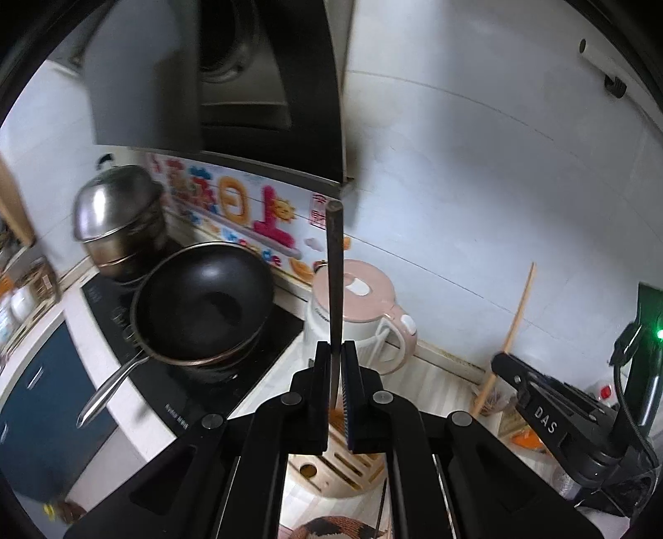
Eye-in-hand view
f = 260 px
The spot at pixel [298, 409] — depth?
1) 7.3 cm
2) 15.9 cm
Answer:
1)
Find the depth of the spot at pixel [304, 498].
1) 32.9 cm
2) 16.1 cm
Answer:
1)
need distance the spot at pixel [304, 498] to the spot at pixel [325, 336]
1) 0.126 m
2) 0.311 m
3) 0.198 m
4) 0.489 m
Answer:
2)
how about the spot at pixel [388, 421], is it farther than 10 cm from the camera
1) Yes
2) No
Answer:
2)
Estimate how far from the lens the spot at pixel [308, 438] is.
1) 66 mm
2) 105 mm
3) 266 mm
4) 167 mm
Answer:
1)
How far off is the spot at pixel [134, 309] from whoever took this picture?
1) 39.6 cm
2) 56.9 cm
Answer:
1)
